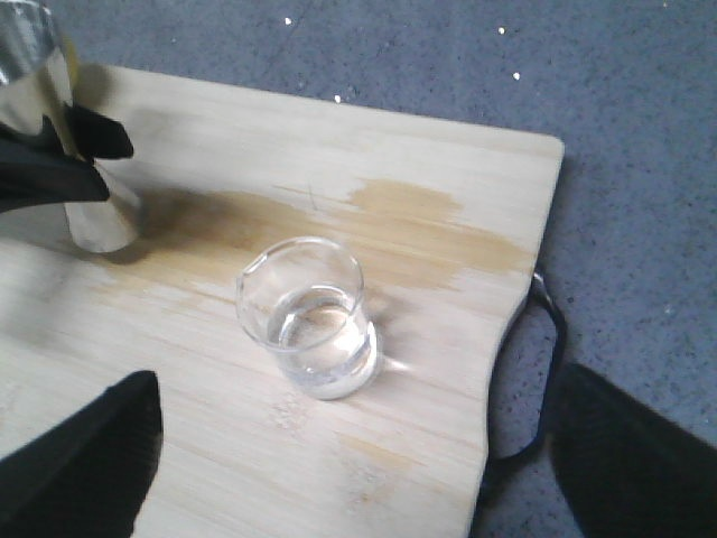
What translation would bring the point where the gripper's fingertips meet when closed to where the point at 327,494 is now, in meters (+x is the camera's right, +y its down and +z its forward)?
(-0.015, 0.063, 0.103)

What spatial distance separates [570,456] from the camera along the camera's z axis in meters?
0.106

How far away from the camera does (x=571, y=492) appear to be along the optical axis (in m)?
0.106

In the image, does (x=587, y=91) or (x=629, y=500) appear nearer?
(x=629, y=500)

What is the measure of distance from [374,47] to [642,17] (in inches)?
7.23

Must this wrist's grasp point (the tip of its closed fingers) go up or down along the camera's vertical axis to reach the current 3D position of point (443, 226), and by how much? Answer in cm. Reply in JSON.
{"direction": "up", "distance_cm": 4.7}

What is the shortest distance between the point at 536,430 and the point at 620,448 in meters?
0.160

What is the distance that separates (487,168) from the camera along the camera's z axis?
30.1 centimetres

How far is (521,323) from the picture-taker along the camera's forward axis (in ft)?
0.879

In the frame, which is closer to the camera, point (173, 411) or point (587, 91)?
point (173, 411)

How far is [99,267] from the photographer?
303mm

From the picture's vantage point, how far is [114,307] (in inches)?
11.28

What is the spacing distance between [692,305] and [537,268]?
0.240ft

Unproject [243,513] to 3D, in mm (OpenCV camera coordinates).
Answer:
(-48, 103, 222)

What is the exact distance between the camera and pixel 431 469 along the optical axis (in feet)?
0.722

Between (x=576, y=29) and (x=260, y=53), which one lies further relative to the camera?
(x=260, y=53)

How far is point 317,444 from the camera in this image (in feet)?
0.762

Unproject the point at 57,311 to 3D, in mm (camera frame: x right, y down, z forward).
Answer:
(-160, 28, 291)

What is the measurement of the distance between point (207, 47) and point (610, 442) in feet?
1.396

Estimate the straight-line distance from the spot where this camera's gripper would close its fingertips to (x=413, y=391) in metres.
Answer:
0.126

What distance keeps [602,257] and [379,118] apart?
0.150 meters

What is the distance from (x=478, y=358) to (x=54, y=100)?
204 mm

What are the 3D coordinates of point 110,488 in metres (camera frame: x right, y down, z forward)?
(-0.041, 0.037, 0.089)

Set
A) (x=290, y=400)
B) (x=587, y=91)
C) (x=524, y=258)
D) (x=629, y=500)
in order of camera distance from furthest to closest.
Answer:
1. (x=587, y=91)
2. (x=524, y=258)
3. (x=290, y=400)
4. (x=629, y=500)

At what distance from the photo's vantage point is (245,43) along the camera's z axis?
43.0 centimetres

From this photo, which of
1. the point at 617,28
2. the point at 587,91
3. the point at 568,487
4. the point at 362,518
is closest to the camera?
the point at 568,487

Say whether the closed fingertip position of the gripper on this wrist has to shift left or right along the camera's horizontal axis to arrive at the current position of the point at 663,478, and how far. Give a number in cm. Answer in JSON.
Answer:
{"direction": "right", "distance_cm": 4.1}
